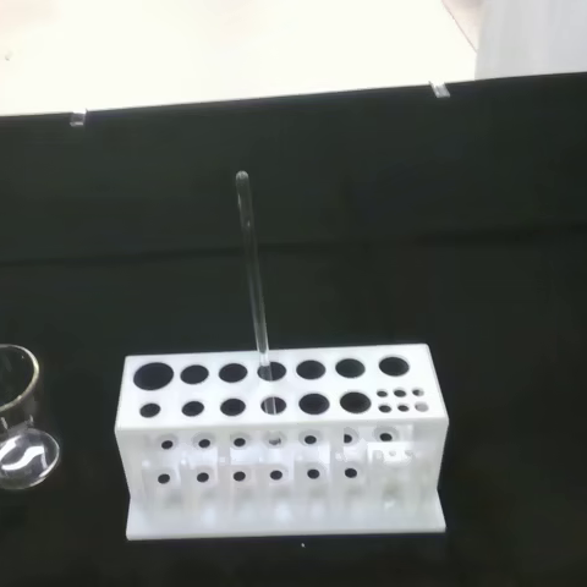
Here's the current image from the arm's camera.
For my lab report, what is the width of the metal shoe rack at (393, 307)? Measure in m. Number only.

not in this picture

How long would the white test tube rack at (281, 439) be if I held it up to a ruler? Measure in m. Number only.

0.228

